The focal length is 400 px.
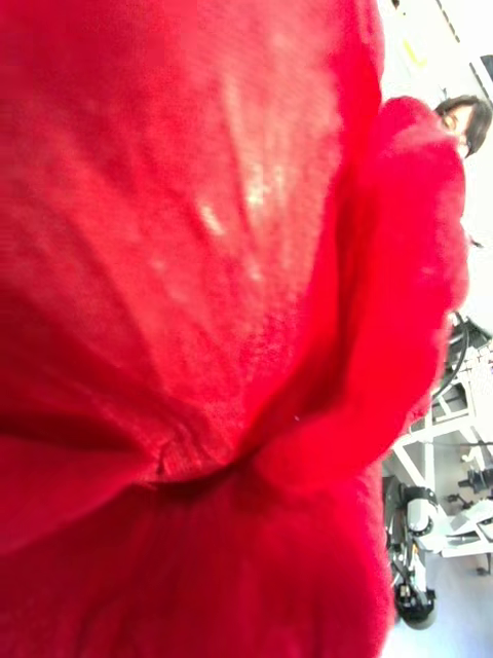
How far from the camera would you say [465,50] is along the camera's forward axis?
4.104 meters

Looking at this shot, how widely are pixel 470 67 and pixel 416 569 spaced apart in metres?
4.627

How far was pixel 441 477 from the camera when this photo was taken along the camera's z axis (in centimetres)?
357.7

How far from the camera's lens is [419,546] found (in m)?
2.155

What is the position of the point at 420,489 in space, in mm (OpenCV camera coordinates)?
(1021, 931, 2317)

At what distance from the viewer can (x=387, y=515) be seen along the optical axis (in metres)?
2.143

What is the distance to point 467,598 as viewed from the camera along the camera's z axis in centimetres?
279.2

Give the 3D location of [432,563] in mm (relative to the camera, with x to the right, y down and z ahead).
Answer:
(1263, 1573, 2668)

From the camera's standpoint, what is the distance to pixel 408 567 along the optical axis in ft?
6.662

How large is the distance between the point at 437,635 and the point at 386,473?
2.965 feet

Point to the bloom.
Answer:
(205, 309)

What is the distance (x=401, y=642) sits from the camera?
79.78 inches

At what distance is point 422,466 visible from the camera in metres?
2.936
